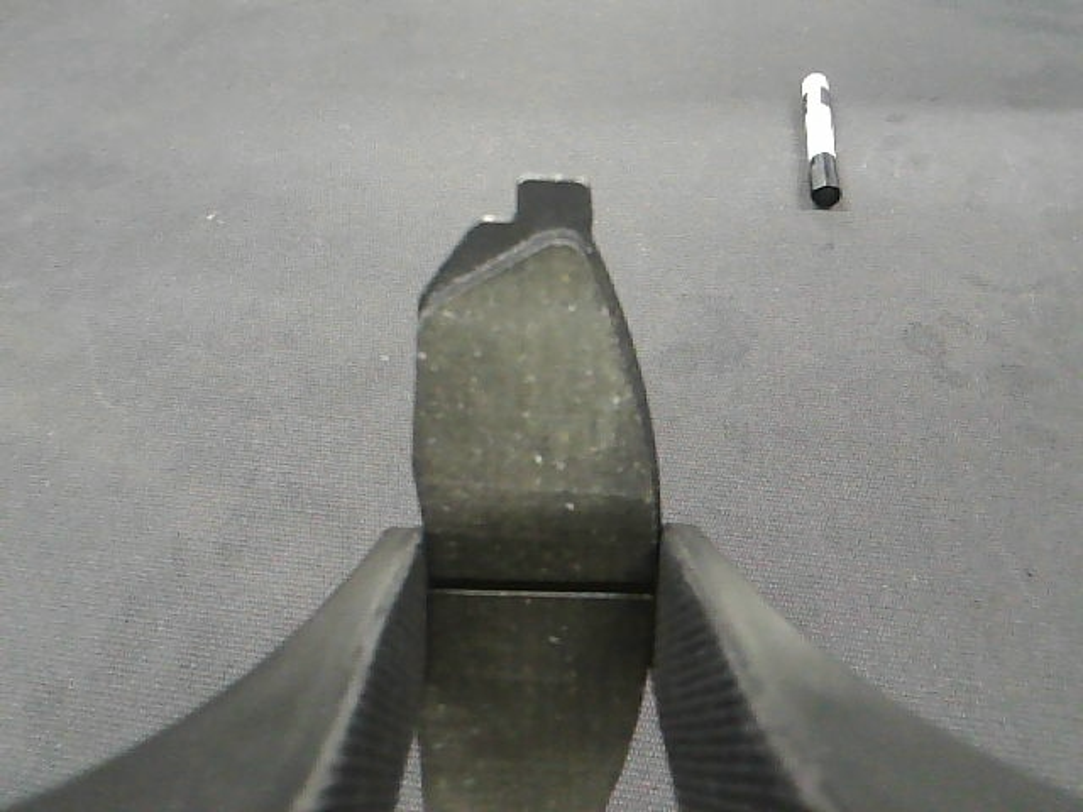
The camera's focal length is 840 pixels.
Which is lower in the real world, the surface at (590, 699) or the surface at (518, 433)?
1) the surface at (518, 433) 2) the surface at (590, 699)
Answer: 2
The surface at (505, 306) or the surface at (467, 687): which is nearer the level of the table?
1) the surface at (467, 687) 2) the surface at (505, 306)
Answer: 1
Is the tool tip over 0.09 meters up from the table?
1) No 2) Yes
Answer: 2
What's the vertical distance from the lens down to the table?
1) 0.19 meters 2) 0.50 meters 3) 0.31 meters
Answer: 3
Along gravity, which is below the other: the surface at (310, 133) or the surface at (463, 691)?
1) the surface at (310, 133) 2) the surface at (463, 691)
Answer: 1
